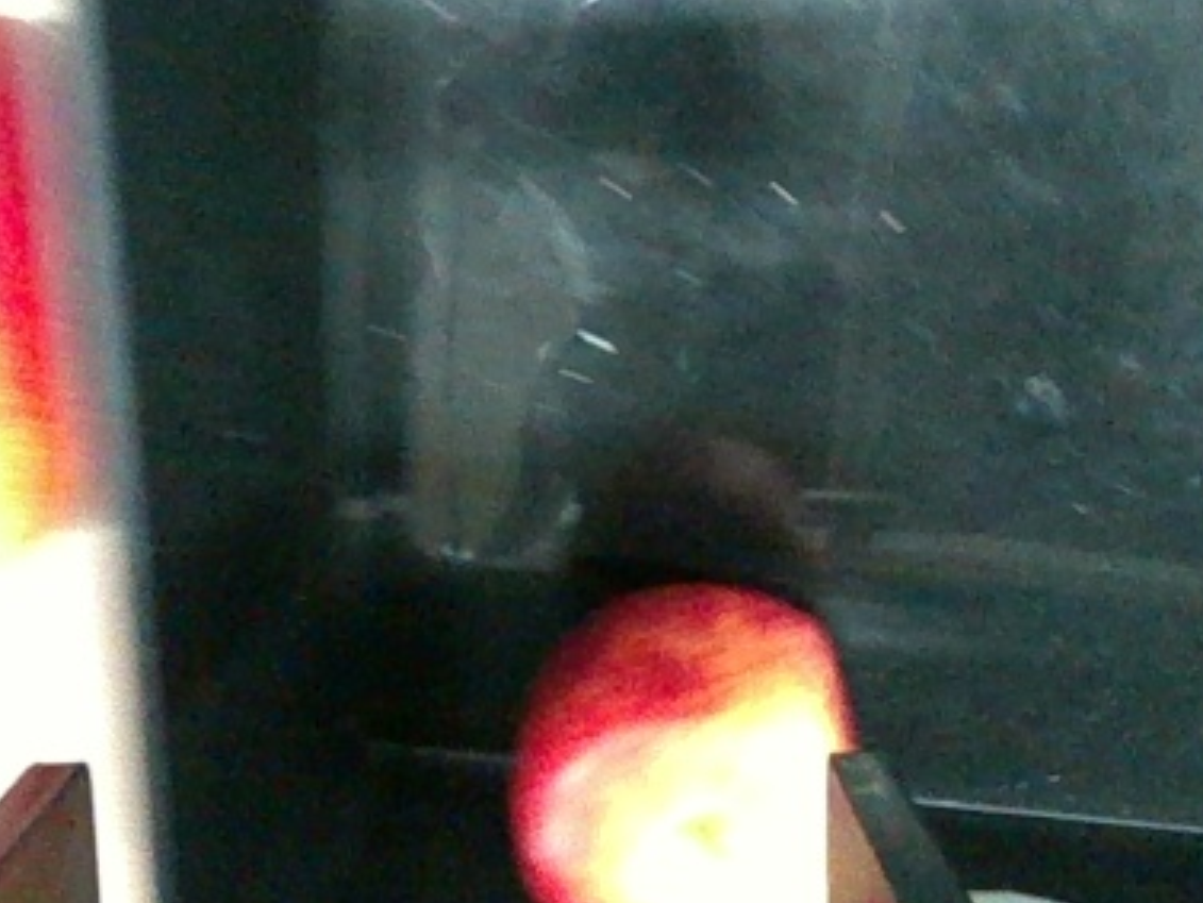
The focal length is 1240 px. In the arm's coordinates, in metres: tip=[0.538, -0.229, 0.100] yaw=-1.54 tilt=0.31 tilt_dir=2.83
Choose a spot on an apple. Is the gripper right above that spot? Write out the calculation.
Apple: at (687, 716)
Spot straight below the gripper: (551, 412)
Error right in the picture ≈ 0.030 m
Error up in the picture ≈ -0.038 m
Picture right, in the arm's axes = (cos(yaw), sin(yaw)) = (cos(-1.54), sin(-1.54)) = (0.031, -1.000)
Picture up, in the arm's axes = (-sin(yaw), cos(yaw)) = (1.000, 0.031)
Move = error right × picture right + error up × picture up = 0.030 × (0.031, -1.000) + (-0.038) × (1.000, 0.031) = (-0.037, -0.031) m
Goal = tip + move = (0.538, -0.229) + (-0.037, -0.031) = (0.501, -0.260) m
Distance to move = √((-0.037)² + (-0.031)²) = 0.048 m
Lined up (within 0.02 m)? 0.048 ≥ 0.02, so no
